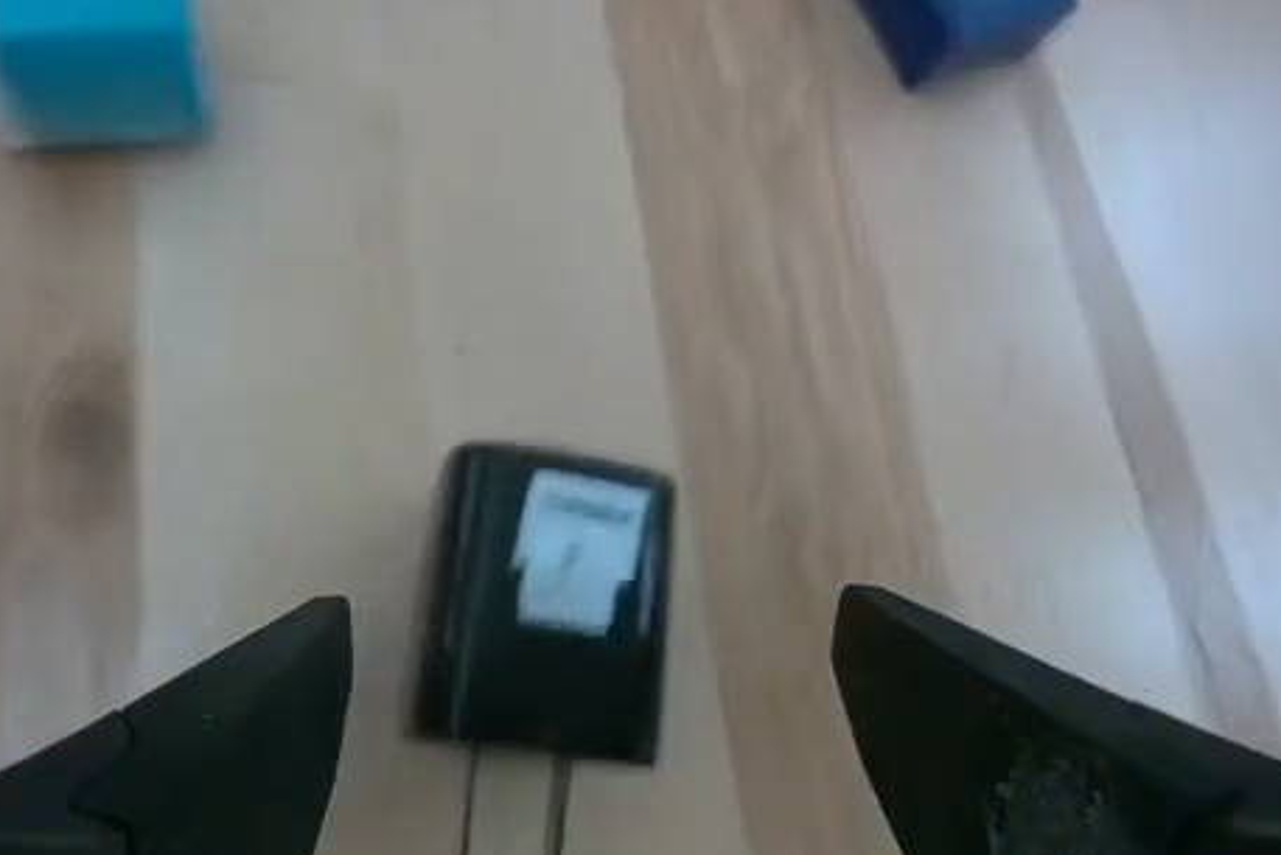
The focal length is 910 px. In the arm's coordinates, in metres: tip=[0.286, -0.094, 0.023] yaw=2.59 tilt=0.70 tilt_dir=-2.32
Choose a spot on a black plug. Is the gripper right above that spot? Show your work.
Black plug: pixel (550, 598)
Going straight down, the gripper lands at: (599, 628)
Offset right in the image ≈ -0.007 m
Offset up in the image ≈ 0.003 m
Image right, in the arm's axes = (cos(yaw), sin(yaw)) = (cos(2.59), sin(2.59)) = (-0.852, 0.524)
Image up, in the arm's axes = (-sin(yaw), cos(yaw)) = (-0.524, -0.852)
Move = offset right · image right + offset up · image up = -0.007 · (-0.852, 0.524) + 0.003 · (-0.524, -0.852) = (0.004, -0.006) m
Goal = tip + move = (0.286, -0.094) + (0.004, -0.006) = (0.290, -0.100) m
Length of the move = √(0.004² + (-0.006)²) = 0.007 m
Lined up (within 0.02 m)? 0.007 < 0.02, so yes
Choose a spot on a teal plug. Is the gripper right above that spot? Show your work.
Teal plug: pixel (79, 35)
Going straight down, the gripper lands at: (599, 628)
Offset right in the image ≈ -0.073 m
Offset up in the image ≈ 0.081 m
Image right, in the arm's axes = (cos(yaw), sin(yaw)) = (cos(2.59), sin(2.59)) = (-0.852, 0.524)
Image up, in the arm's axes = (-sin(yaw), cos(yaw)) = (-0.524, -0.852)
Move = offset right · image right + offset up · image up = -0.073 · (-0.852, 0.524) + 0.081 · (-0.524, -0.852) = (0.020, -0.107) m
Goal = tip + move = (0.286, -0.094) + (0.020, -0.107) = (0.306, -0.201) m
Length of the move = √(0.020² + (-0.107)²) = 0.109 m
Lined up (within 0.02 m)? 0.109 ≥ 0.02, so no
